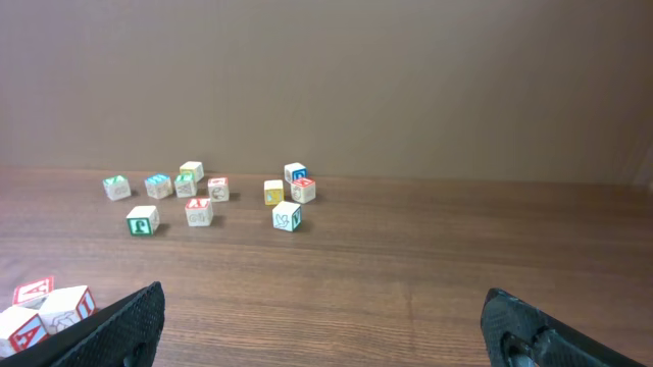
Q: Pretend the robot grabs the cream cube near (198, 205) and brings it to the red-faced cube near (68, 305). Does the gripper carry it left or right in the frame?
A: left
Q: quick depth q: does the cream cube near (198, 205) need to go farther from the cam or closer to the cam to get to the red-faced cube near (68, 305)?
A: closer
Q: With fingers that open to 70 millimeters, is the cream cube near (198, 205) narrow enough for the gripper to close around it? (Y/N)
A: Y
